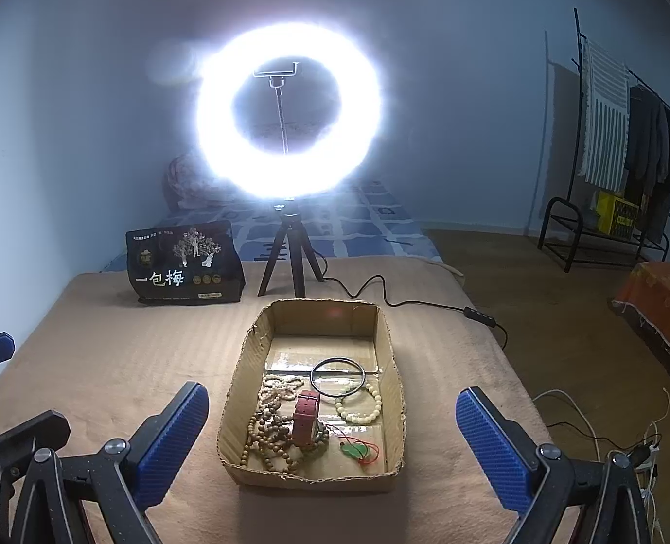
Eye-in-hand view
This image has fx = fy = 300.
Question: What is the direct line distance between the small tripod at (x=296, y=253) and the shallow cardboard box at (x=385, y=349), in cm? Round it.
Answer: My estimate is 22 centimeters.

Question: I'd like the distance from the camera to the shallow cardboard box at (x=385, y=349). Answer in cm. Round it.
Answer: 37 centimeters or so.

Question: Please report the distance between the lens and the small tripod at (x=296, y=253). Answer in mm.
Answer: Roughly 494 millimeters.

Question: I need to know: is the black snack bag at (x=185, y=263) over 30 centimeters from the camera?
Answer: yes

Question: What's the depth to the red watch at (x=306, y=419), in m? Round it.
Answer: That's 0.25 meters.

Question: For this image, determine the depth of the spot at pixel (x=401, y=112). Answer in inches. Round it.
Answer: Its depth is about 59 inches.

